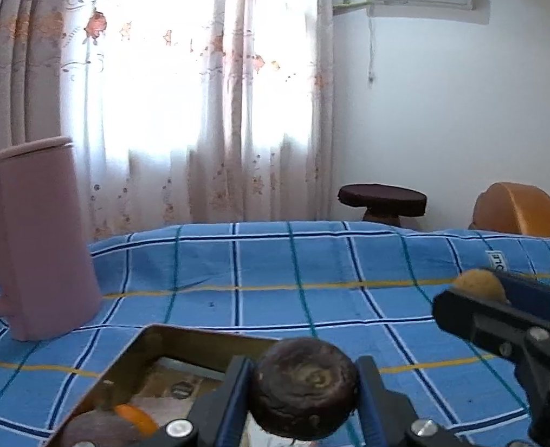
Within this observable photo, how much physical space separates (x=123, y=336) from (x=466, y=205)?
2.552m

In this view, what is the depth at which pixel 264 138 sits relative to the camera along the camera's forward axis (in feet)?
6.025

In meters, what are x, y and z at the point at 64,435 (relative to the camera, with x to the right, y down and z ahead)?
(-0.115, 0.103, 0.121)

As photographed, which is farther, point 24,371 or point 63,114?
point 63,114

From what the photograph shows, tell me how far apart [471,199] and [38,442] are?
8.813 ft

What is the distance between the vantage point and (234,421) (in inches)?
3.20

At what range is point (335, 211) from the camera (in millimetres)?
2612

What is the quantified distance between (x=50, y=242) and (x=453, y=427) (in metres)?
0.417

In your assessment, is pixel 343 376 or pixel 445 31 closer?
pixel 343 376

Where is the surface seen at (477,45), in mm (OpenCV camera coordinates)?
(1473, -1457, 1938)

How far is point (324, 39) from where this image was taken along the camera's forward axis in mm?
2241

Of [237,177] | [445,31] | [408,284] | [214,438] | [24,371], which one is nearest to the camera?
[214,438]

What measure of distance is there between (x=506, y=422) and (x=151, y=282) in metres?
0.425

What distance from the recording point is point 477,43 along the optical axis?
1928 mm

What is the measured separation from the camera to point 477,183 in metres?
2.187

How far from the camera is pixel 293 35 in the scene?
1.935 metres

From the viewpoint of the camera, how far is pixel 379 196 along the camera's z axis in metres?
2.088

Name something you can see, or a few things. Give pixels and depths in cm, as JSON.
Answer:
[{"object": "pink kettle", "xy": [24, 241], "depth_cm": 27.7}, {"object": "dark brown round fruit", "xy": [305, 389], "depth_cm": 9.4}, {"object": "metal tin", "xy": [182, 342], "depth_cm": 25.2}]
